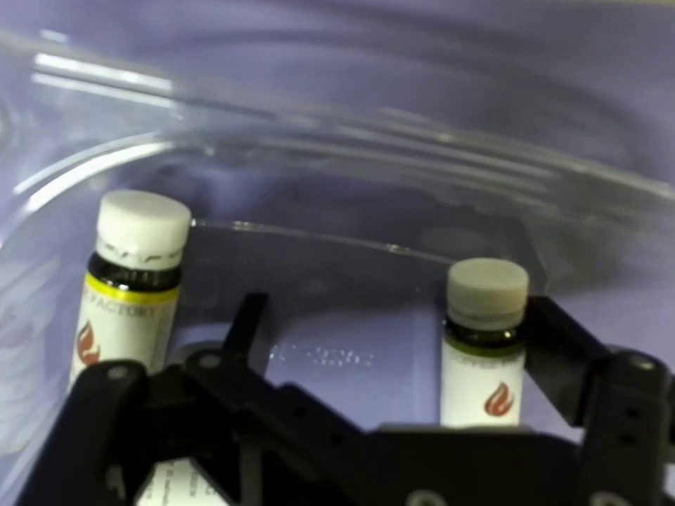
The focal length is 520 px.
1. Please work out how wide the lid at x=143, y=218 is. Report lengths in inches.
0.8 in
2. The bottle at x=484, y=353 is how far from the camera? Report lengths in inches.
5.8 in
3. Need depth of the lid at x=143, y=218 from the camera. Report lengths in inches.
4.9 in
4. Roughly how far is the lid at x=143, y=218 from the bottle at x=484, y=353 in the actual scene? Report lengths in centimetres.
10.1 cm
